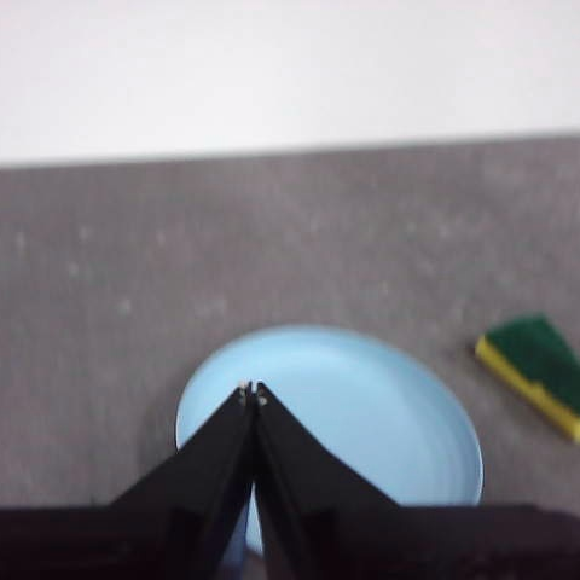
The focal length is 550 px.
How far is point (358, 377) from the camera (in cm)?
43.9
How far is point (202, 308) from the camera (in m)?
0.51
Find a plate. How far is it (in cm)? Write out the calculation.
Position in the image: (378, 410)
Endpoints: (196, 371), (478, 444)
Span in pixels = √((478 - 196)² + (444 - 371)²) = 291 px
Real span ≈ 20.4 cm
Depth = focal length · real span / span in pixels = 550 · 20.4 / 291 = 38.6 cm
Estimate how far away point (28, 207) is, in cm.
63.8
